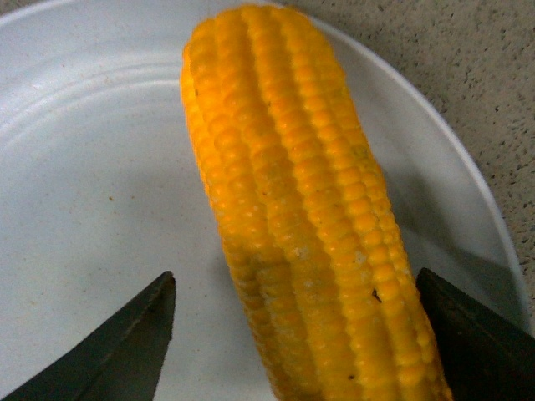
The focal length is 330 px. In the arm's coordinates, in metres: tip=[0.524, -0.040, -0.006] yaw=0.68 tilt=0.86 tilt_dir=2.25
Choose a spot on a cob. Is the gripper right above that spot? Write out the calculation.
Cob: pixel (308, 242)
Going straight down, the gripper lands at: (293, 278)
Gap right in the image: about 0.001 m
Gap up in the image: about 0.006 m
Image right, in the arm's axes = (cos(yaw), sin(yaw)) = (cos(0.68), sin(0.68)) = (0.778, 0.629)
Image up, in the arm's axes = (-sin(yaw), cos(yaw)) = (-0.629, 0.778)
Move = gap right * image right + gap up * image up = 0.001 * (0.778, 0.629) + 0.006 * (-0.629, 0.778) = (-0.003, 0.005) m
New position = tip + move = (0.524, -0.040) + (-0.003, 0.005) = (0.521, -0.035) m
Distance to move = sqrt((-0.003)^2 + 0.005^2) = 0.006 m
Lined up (within 0.02 m)? 0.006 < 0.02, so yes
